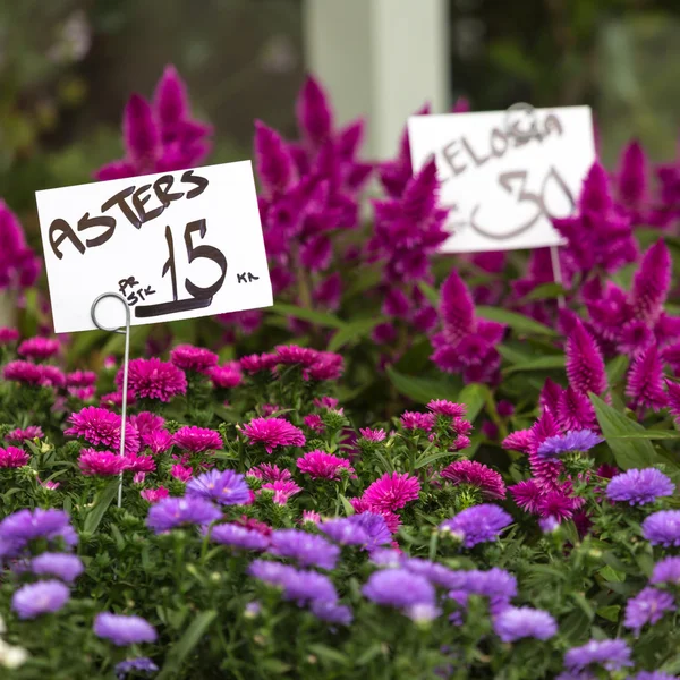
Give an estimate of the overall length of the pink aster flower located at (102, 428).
Probably 47mm.
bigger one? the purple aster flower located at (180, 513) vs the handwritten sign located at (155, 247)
The handwritten sign, in real size.
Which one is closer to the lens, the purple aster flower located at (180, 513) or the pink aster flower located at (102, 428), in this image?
The purple aster flower is the nearer one.
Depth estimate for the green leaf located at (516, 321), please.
1218mm from the camera.
